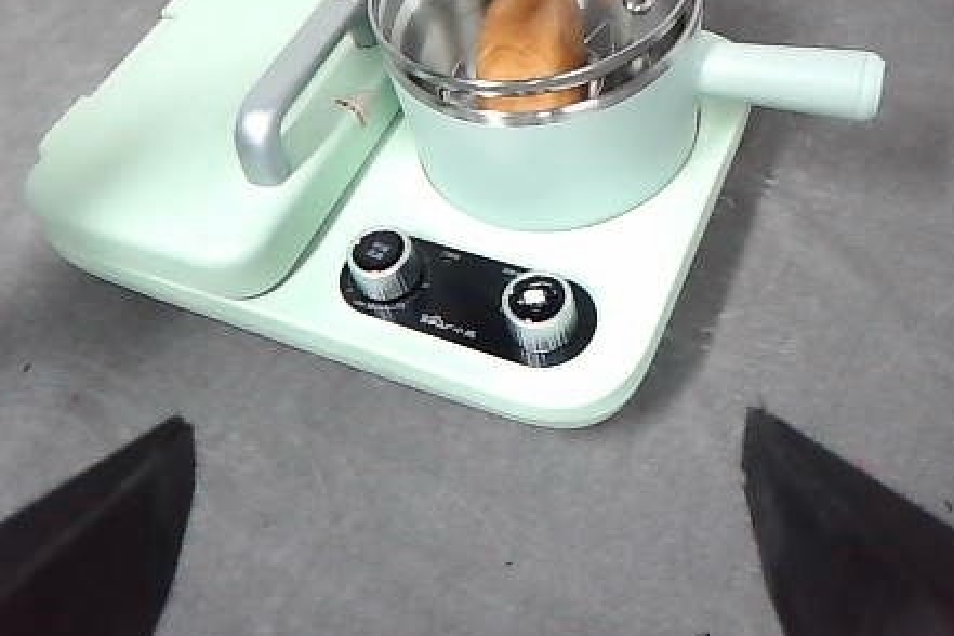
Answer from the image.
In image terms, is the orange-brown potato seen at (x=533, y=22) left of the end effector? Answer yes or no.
No

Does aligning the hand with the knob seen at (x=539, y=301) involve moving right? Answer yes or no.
Yes

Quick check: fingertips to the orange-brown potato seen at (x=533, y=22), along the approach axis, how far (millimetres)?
Around 361 millimetres

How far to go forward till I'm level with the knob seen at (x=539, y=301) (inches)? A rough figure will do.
Around 12 inches

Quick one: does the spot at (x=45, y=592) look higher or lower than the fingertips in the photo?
Lower

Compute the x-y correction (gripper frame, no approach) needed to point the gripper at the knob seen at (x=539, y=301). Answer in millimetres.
Right 33 millimetres, down 127 millimetres

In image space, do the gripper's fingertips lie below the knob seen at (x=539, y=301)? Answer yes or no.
Yes

